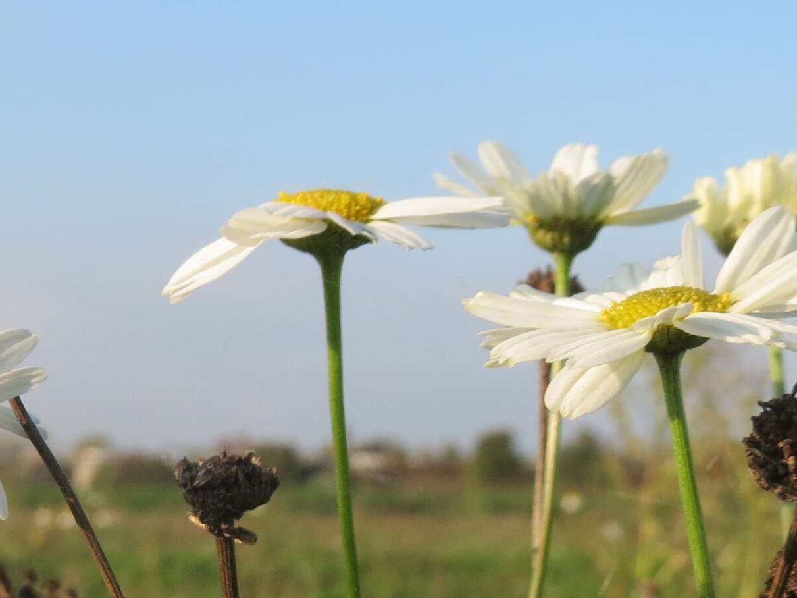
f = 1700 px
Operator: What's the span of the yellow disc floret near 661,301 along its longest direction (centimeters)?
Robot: close to 1.3 cm
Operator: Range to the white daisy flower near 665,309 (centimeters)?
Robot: About 16.7 cm.
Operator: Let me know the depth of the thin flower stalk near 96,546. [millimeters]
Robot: The depth is 184 mm.
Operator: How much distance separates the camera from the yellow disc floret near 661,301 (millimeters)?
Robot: 174 mm or so.
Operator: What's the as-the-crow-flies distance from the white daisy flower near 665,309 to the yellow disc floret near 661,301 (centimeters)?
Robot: Around 0.7 cm, point to point.
